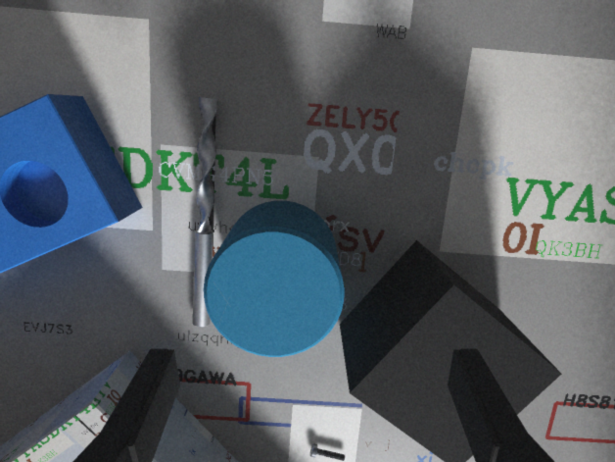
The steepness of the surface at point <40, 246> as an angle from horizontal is 0°.
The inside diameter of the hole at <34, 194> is 0.023 meters.
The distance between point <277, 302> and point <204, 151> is 0.067 meters.
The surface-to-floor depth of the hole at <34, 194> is 0.009 meters.
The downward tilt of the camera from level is 75°.
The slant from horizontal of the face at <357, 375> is 90°.
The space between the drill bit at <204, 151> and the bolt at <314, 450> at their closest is 0.077 meters.
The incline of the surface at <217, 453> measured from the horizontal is 90°.
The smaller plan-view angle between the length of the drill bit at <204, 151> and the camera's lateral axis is 85°.
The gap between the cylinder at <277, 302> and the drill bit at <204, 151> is 0.005 meters.
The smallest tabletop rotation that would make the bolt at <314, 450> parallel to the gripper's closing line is 17°.
